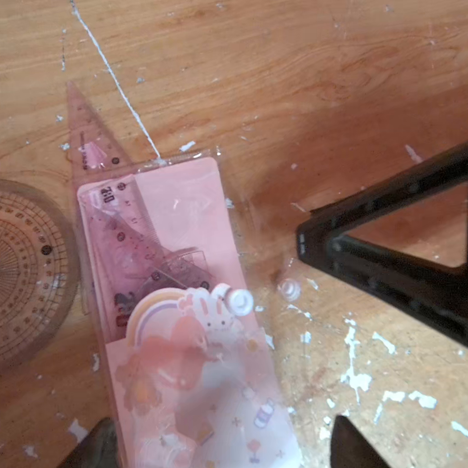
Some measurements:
### If you stood opposite the camera facing the lens, which side is the protractor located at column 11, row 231 on, right or left?
A: right
B: left
A: right

### Which half of the frame is the better place to drop a tool that must not touch the protractor, right or left?
A: left
B: right
B: right

